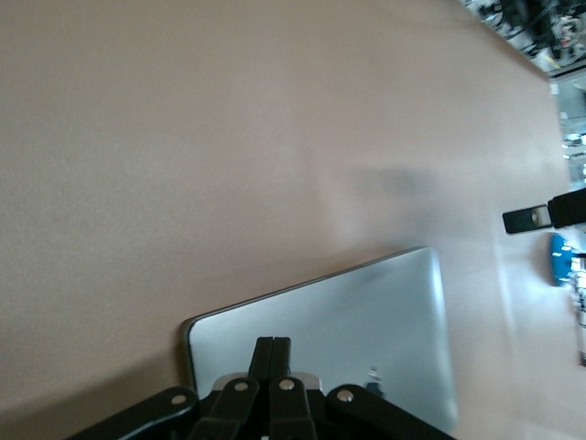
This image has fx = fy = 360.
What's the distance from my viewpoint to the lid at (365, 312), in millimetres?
327 millimetres
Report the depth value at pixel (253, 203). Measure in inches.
10.2 inches
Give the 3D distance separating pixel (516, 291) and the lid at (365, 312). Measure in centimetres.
49.6 centimetres
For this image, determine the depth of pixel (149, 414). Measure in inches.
4.0 inches
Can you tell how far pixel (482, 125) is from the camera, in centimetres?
64.2 centimetres
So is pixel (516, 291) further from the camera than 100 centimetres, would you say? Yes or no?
no
